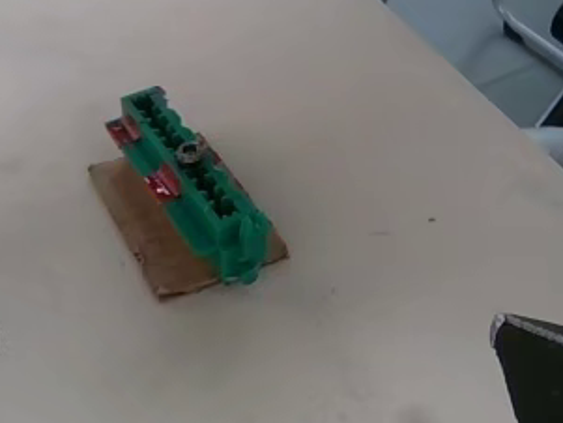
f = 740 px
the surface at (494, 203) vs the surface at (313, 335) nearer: The surface at (313, 335)
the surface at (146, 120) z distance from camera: 15.0 cm
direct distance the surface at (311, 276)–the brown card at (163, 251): 2.9 cm
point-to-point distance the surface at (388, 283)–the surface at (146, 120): 5.8 cm
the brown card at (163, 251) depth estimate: 14.3 cm
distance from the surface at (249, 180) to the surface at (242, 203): 2.2 cm
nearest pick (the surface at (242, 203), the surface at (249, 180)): The surface at (242, 203)
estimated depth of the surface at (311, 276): 14.0 cm
